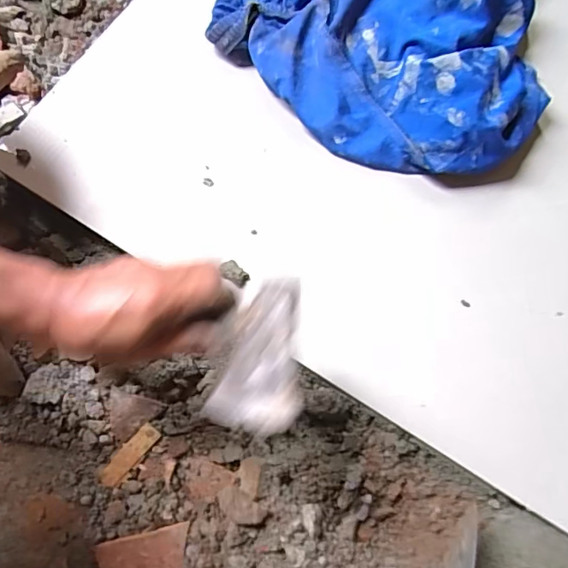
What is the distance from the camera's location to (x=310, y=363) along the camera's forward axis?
0.438 meters

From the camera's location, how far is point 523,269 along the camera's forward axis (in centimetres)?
48.9

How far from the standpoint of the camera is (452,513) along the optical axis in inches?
17.11

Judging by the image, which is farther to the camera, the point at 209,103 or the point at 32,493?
the point at 209,103

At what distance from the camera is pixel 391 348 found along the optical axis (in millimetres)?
450

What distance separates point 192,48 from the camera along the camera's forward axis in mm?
531

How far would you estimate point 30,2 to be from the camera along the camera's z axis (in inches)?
23.43

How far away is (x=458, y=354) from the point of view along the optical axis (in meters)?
0.455

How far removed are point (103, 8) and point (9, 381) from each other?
0.486 meters

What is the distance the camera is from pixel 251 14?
0.497m

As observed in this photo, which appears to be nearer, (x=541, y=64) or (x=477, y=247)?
(x=477, y=247)

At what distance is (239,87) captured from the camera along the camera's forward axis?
20.90 inches

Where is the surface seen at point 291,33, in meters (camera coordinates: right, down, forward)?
(0.004, -0.251, 0.496)

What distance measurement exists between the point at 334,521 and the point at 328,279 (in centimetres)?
22.0

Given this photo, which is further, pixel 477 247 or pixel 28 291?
pixel 477 247

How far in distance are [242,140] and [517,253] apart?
294mm

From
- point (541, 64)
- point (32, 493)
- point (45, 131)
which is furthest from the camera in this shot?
point (541, 64)

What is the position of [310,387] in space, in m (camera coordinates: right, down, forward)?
(0.023, 0.098, 0.452)

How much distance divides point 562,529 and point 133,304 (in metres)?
0.392

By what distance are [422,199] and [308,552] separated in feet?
1.135

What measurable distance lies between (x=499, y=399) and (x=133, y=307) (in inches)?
13.38

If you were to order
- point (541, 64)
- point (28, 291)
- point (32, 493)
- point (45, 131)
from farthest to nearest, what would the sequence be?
point (541, 64) → point (45, 131) → point (32, 493) → point (28, 291)

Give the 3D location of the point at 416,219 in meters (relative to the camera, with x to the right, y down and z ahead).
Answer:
(0.127, -0.062, 0.495)
